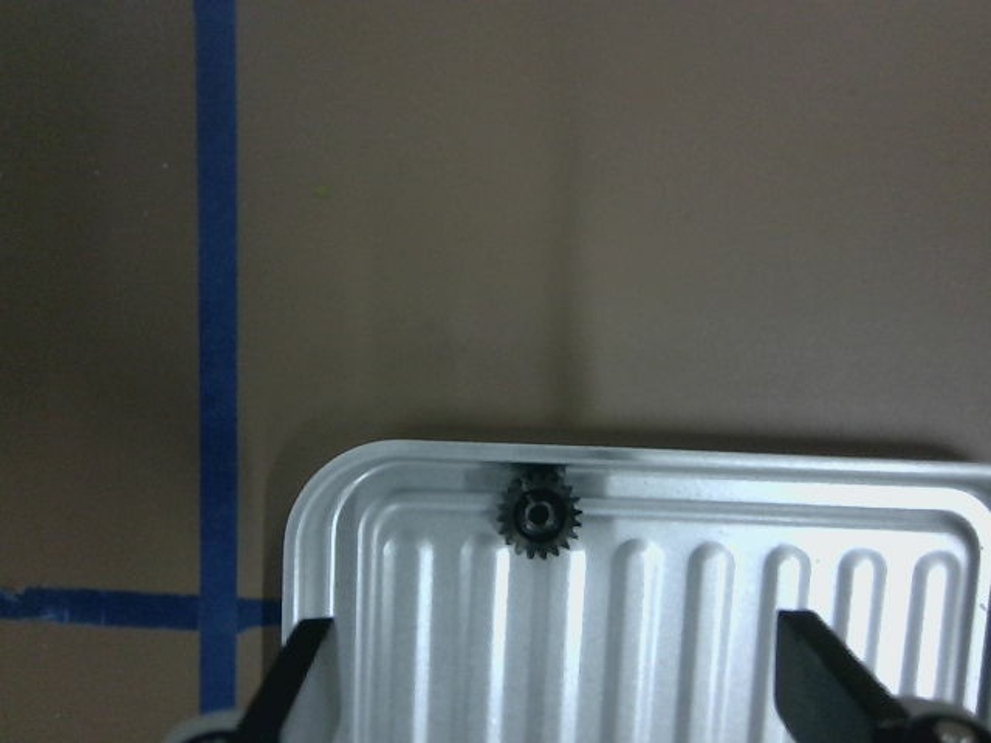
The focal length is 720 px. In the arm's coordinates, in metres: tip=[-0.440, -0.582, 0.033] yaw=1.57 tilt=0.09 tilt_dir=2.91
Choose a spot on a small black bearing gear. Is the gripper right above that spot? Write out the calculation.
Small black bearing gear: at (538, 514)
Spot straight below the gripper: (541, 585)
Gap right in the picture ≈ -0.001 m
Gap up in the picture ≈ 0.022 m
Picture right, in the arm's axes = (cos(yaw), sin(yaw)) = (cos(1.57), sin(1.57)) = (0.001, 1.000)
Picture up, in the arm's axes = (-sin(yaw), cos(yaw)) = (-1.000, 0.001)
Move = gap right × picture right + gap up × picture up = -0.001 × (0.001, 1.000) + 0.022 × (-1.000, 0.001) = (-0.022, -0.001) m
Target = tip + move = (-0.440, -0.582) + (-0.022, -0.001) = (-0.462, -0.583) m
Distance to move = √((-0.022)² + (-0.001)²) = 0.022 m
Lined up (within 0.02 m)? 0.022 ≥ 0.02, so no
